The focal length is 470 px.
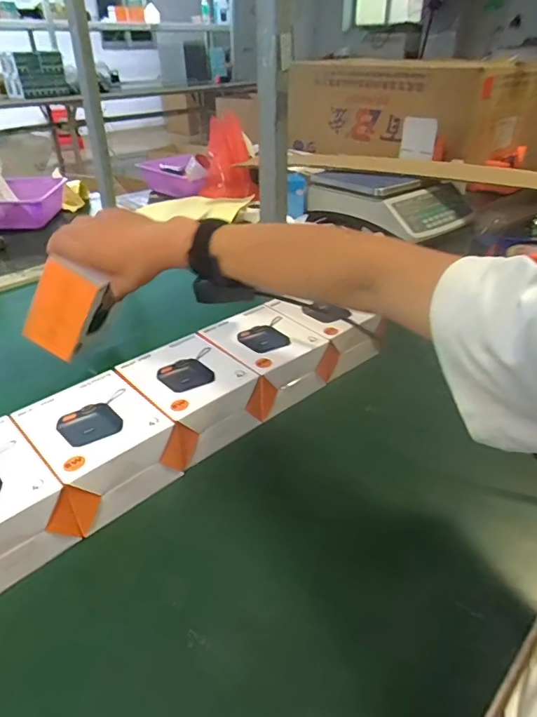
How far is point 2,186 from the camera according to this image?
1064 millimetres

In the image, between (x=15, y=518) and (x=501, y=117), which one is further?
(x=501, y=117)

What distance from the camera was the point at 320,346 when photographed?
1.636 ft

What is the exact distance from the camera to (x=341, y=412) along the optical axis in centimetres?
50.3

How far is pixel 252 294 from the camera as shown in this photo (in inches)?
19.71

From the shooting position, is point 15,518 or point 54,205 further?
point 54,205

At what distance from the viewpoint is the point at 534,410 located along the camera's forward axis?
0.304 m

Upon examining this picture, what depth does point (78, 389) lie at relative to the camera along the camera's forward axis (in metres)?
0.438

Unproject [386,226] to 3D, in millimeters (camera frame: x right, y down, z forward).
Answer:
(221, -248, 878)

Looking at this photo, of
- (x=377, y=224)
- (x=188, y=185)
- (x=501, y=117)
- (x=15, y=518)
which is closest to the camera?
(x=15, y=518)

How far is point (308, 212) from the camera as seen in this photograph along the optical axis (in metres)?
0.984

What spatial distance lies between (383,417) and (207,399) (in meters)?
0.190

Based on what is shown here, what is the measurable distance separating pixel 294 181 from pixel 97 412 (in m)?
0.736

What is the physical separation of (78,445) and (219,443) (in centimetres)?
13.2

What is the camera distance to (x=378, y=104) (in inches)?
52.66

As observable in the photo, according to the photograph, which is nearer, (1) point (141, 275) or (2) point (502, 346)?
(2) point (502, 346)

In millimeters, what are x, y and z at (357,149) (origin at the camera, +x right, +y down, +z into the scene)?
(276, -645, 1449)

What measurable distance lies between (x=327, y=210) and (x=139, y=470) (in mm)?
735

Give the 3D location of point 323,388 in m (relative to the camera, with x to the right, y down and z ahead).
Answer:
(0.062, 0.034, 0.532)

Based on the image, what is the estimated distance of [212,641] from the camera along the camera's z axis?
31.3cm

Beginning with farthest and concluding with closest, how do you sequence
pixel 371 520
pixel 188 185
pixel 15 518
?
1. pixel 188 185
2. pixel 371 520
3. pixel 15 518

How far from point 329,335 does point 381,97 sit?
110.3cm

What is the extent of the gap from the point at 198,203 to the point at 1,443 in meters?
0.812
